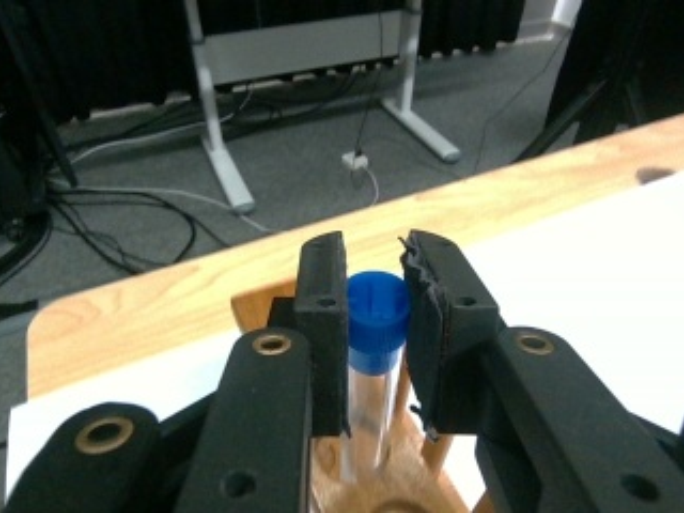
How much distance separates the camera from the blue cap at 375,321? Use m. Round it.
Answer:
around 0.09 m
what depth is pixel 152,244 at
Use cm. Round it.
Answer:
around 129 cm
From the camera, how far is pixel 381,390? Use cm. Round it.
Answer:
around 10 cm
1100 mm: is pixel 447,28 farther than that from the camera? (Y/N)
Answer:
Y
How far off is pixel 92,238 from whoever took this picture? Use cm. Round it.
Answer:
around 130 cm
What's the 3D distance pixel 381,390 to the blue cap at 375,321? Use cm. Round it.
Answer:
around 2 cm
